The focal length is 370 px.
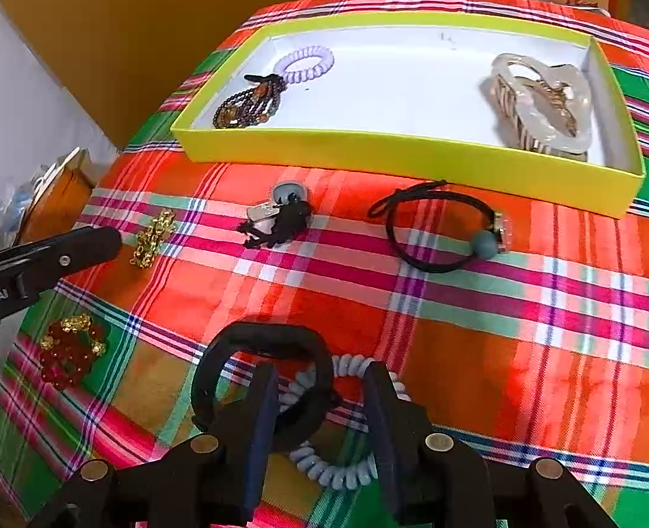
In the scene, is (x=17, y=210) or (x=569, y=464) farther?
(x=17, y=210)

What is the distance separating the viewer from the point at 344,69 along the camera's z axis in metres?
0.26

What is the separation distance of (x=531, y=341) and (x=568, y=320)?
2.1cm

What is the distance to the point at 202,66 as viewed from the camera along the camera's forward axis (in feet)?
1.15

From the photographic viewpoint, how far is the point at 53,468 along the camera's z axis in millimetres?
156

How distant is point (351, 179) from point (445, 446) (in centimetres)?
15.5

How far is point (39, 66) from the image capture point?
756 millimetres

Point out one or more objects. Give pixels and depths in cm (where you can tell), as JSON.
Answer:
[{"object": "yellow tray", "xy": [398, 156], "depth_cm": 17.9}, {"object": "pale coil tie", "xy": [341, 470]}, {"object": "overlapping black band", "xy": [260, 344]}]

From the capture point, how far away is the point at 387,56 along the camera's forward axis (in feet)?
0.84

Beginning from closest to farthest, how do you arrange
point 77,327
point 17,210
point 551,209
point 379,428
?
1. point 379,428
2. point 551,209
3. point 77,327
4. point 17,210

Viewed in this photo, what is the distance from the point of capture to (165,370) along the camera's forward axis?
172mm

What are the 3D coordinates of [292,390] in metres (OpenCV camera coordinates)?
(-0.013, 0.052, 0.145)

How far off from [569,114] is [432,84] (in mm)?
105

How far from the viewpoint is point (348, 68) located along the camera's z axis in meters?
0.26

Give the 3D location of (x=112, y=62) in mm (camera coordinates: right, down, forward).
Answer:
(-567, -557, 771)

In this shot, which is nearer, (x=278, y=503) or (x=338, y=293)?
(x=278, y=503)

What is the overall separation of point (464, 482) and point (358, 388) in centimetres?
8.4

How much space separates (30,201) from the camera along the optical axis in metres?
0.70
